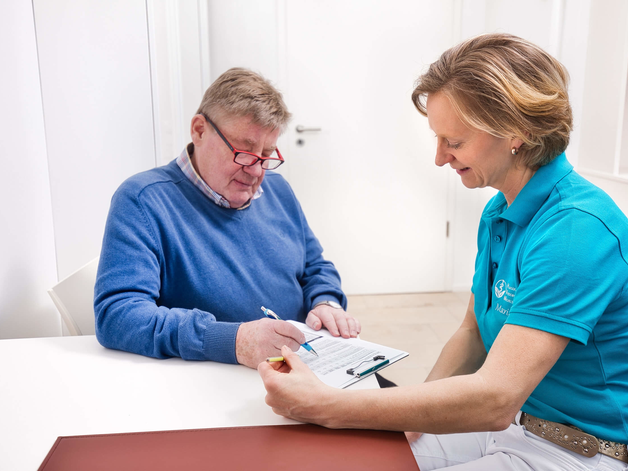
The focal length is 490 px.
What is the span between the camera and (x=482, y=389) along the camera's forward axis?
2.52 feet

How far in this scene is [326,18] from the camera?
3140mm

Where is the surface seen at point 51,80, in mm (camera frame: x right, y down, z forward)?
(-809, -480, 1538)

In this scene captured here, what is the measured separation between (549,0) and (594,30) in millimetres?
531

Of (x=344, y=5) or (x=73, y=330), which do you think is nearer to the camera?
(x=73, y=330)

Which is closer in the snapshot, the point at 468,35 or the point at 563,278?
the point at 563,278

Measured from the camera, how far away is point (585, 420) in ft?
2.86

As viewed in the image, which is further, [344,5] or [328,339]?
[344,5]

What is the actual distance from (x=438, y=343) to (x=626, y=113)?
1.46m

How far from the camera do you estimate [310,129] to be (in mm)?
3253

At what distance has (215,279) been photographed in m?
1.24

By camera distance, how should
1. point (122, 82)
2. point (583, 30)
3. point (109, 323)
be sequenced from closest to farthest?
point (109, 323)
point (122, 82)
point (583, 30)

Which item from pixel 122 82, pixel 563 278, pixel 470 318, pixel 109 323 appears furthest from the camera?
pixel 122 82

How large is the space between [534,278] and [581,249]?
0.09 m

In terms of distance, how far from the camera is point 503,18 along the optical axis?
10.0 feet

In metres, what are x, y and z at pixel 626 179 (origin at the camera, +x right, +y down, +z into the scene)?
(1.22, -0.22, 1.90)

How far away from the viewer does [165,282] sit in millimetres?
1210

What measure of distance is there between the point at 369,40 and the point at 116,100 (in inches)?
74.1

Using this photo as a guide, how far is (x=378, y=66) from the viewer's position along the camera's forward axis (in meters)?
3.22

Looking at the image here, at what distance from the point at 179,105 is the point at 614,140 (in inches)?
78.4

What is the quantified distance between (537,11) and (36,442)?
3068 millimetres

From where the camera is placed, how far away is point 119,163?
1.91m

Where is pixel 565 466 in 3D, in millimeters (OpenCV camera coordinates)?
(438, 402, 850)
